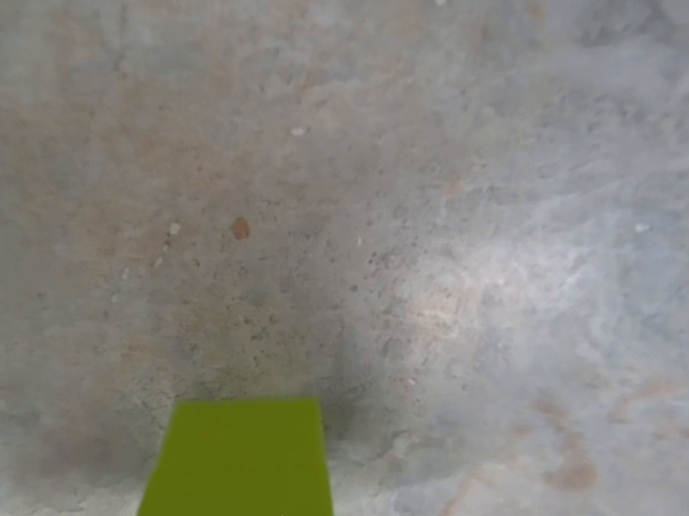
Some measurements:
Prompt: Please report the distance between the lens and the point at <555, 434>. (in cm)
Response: About 10.4 cm

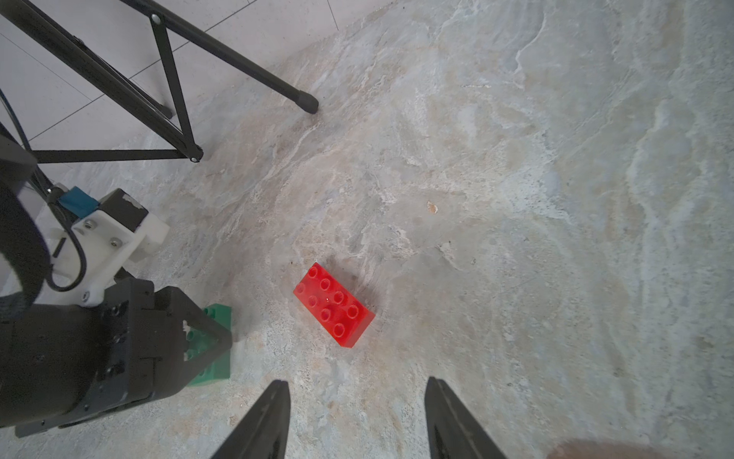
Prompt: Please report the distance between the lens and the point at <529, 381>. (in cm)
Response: About 15.8 cm

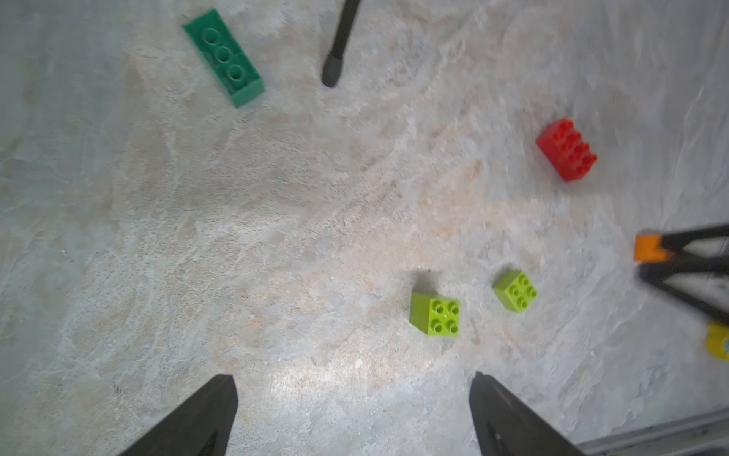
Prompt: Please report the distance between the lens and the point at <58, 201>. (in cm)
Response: About 19.7 cm

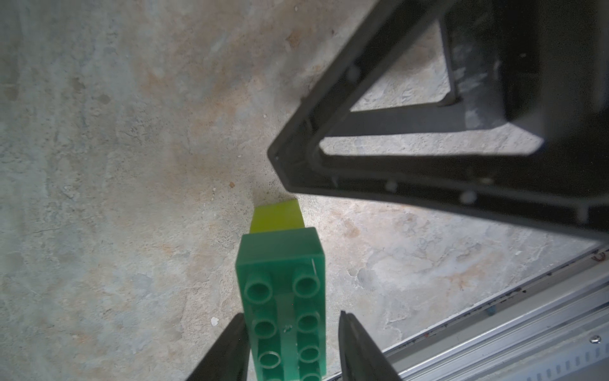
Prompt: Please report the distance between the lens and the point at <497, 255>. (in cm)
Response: About 18.4 cm

